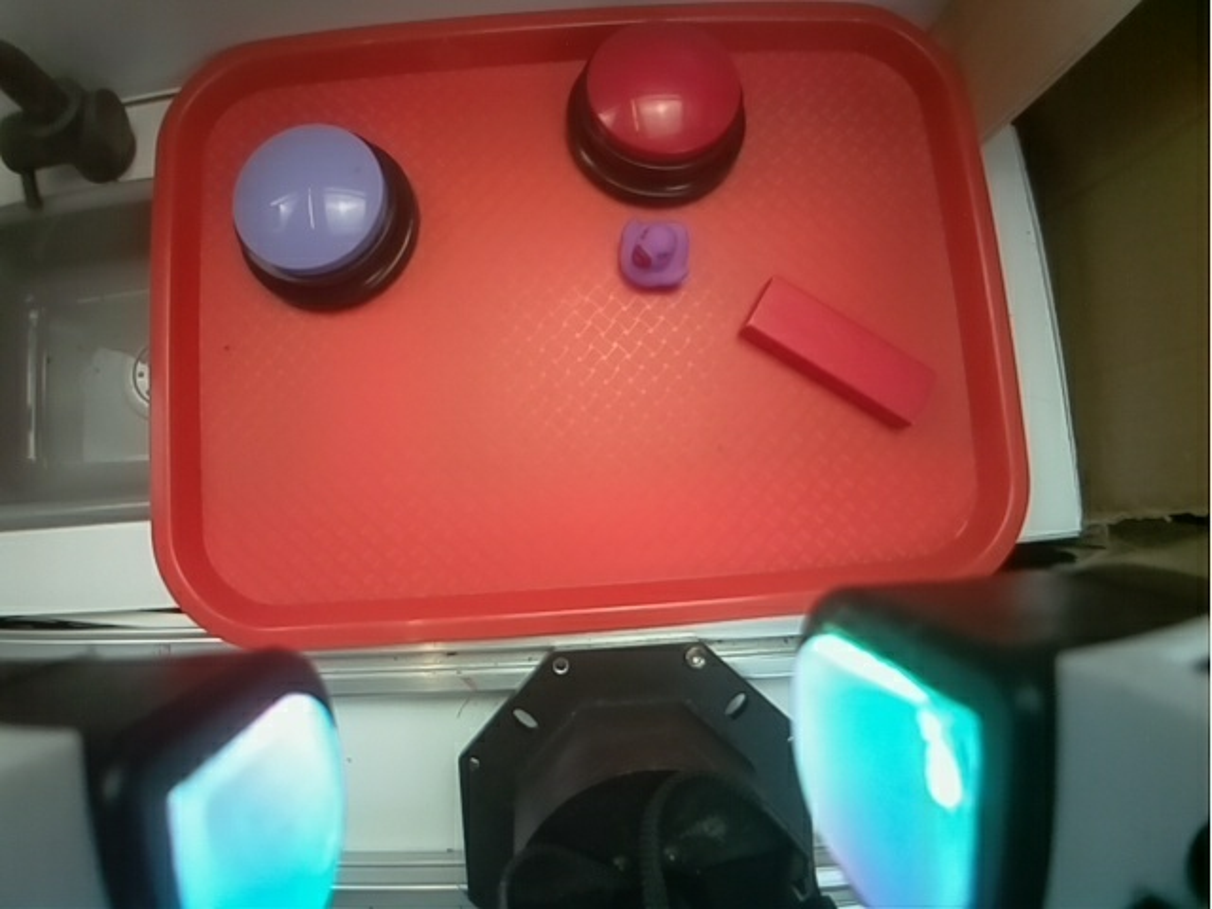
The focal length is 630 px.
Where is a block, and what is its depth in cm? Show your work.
Pixel: (837, 349)
Opposite edges: (754, 303), (925, 405)
Span in the image = √((925 - 754)² + (405 - 303)²) = 199 px
Physical span ≈ 9.6 cm
Depth = focal length · physical span / span in the image = 630 · 9.6 / 199 = 30.4 cm
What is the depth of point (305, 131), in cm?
27.0
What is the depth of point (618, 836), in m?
0.214
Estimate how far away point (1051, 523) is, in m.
0.308
